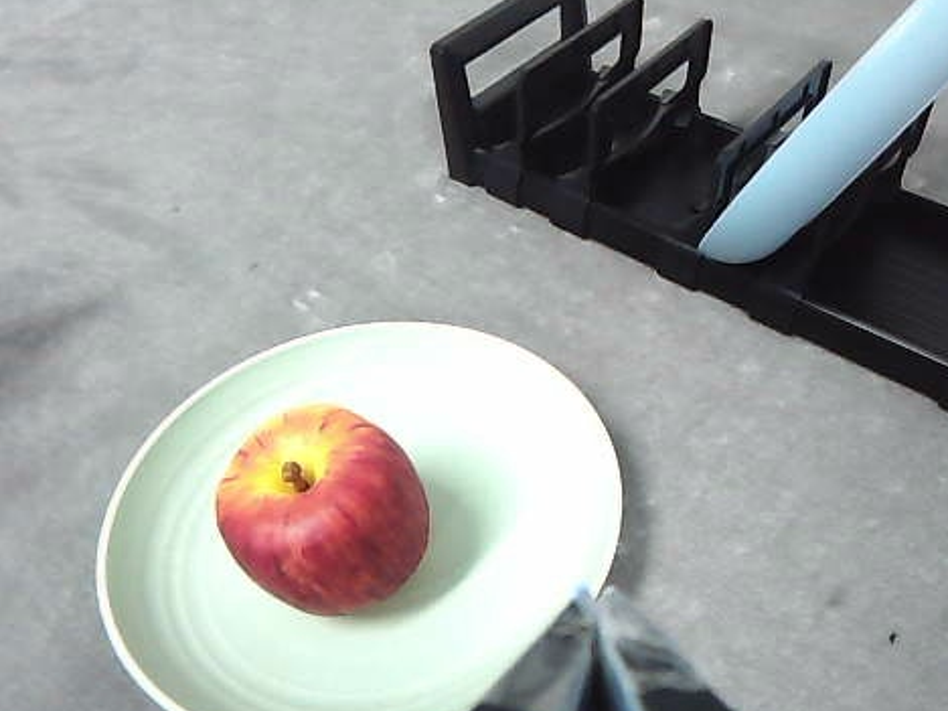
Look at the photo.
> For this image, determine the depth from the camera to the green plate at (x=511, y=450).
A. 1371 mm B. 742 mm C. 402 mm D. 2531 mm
C
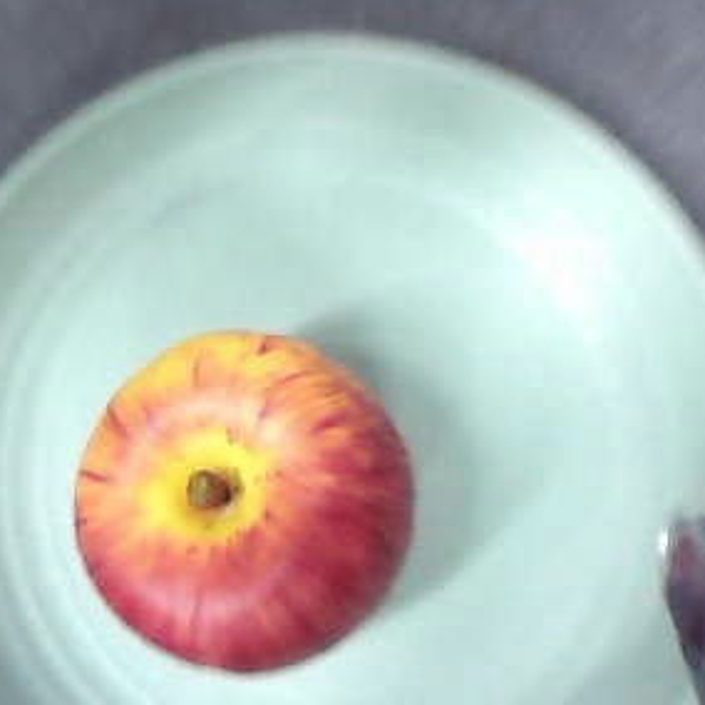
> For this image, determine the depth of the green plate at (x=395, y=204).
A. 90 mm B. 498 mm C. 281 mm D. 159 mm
C
